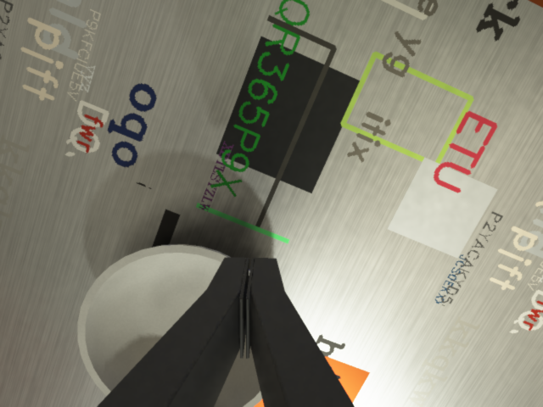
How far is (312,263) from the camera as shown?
0.509 feet

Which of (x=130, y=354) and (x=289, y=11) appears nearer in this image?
(x=289, y=11)

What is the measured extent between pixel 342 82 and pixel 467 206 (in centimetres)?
7.5

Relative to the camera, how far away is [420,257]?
0.15m

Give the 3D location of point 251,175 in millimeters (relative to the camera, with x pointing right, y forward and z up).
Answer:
(-8, 146, 11)

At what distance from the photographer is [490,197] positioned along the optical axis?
14.8 centimetres

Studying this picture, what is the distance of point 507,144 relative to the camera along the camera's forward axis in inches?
5.62

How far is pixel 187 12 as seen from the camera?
0.13 metres

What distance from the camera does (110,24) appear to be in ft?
0.43

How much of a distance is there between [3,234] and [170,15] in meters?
0.12

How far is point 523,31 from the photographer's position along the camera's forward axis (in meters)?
0.13

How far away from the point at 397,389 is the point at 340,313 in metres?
0.05

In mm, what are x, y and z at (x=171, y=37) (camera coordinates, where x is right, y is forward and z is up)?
(-38, 134, 63)

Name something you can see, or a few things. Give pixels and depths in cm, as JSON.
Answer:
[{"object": "bowl", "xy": [148, 312], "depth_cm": 15.6}]

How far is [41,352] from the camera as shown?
16.6cm

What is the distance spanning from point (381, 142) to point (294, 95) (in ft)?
0.13

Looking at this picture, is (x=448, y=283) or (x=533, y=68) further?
(x=448, y=283)
